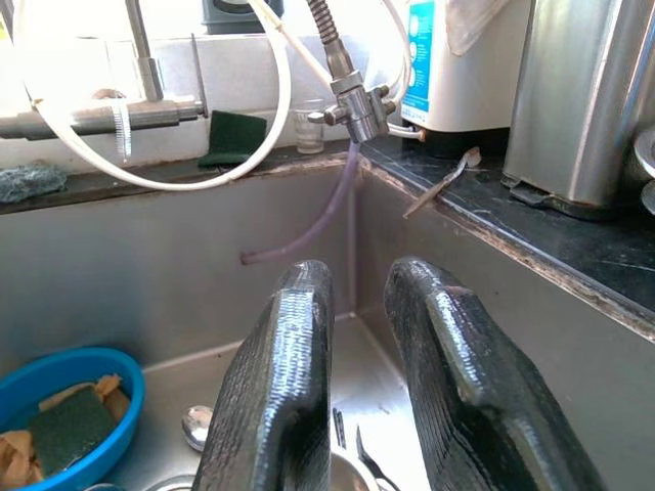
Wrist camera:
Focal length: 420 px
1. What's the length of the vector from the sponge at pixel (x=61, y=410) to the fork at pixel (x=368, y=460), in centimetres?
Around 31.7 centimetres, point to point.
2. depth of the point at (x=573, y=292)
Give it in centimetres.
Approximately 23.3 centimetres.
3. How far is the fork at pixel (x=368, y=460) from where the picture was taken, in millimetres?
Approximately 386 millimetres.
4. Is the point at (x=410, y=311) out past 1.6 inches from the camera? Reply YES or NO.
YES
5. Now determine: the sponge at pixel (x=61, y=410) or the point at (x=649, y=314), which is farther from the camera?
Probably the sponge at pixel (x=61, y=410).
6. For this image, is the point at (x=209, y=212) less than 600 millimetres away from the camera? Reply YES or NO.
YES
